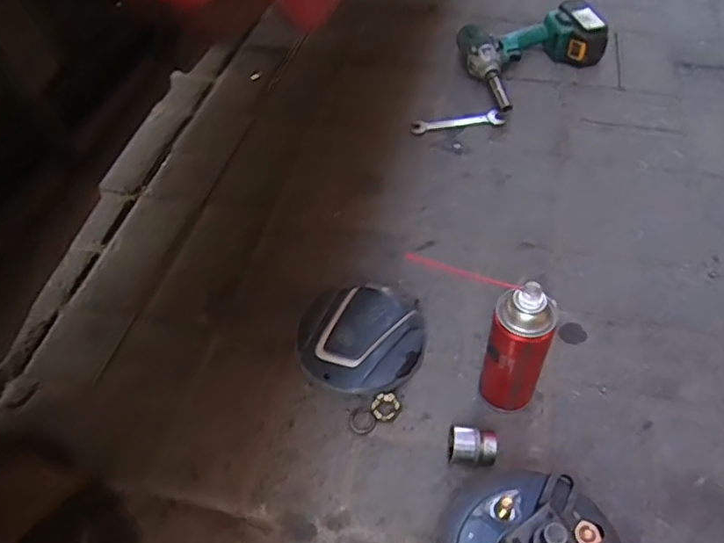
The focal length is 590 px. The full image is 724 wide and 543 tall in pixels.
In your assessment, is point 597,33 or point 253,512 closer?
point 253,512

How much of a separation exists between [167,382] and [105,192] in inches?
13.32

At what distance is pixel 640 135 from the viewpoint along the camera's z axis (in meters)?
0.900

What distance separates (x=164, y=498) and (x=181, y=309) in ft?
0.735

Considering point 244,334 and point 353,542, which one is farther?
point 244,334

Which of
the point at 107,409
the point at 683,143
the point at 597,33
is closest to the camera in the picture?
the point at 107,409

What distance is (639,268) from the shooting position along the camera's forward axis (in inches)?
29.10

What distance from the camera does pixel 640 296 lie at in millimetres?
709

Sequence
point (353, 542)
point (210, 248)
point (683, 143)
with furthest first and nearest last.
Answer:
point (683, 143) > point (210, 248) > point (353, 542)

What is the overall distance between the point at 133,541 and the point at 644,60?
1.055 metres

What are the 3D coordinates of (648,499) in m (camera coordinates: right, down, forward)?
(0.283, 0.225, 0.561)

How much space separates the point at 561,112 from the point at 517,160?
16.1cm

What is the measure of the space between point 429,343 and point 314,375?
0.450 ft

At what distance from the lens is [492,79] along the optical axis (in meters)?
0.955

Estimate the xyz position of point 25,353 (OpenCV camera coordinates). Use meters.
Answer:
(-0.386, 0.095, 0.701)

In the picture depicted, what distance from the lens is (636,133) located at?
35.51 inches

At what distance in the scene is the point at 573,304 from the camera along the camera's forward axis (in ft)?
2.325

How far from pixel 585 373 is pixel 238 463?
15.37 inches

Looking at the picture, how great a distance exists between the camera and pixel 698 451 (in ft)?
1.931

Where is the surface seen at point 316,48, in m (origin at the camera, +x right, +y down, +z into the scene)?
(-0.081, -0.404, 1.074)

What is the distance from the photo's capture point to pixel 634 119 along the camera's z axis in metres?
0.913

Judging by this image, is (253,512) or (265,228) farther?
(265,228)

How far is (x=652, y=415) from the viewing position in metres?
0.617
